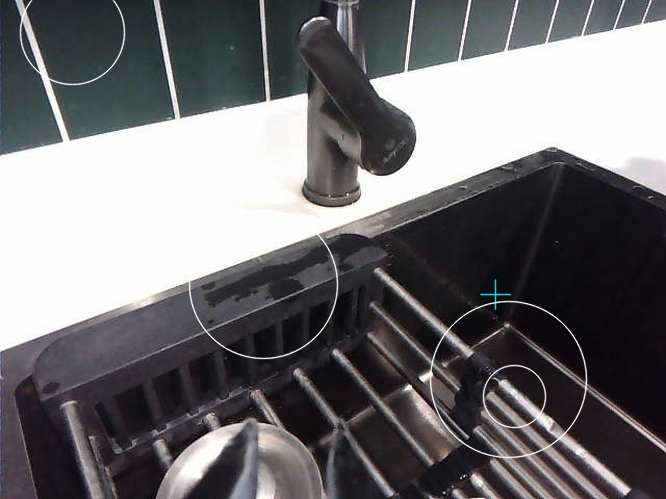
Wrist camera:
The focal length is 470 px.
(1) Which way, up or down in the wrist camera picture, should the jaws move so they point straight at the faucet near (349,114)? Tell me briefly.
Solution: Up, toward the faucet near (349,114).
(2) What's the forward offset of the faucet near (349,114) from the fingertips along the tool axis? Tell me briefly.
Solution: Approx. 22.0 centimeters.
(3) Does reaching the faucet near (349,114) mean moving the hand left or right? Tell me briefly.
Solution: Looks like right.
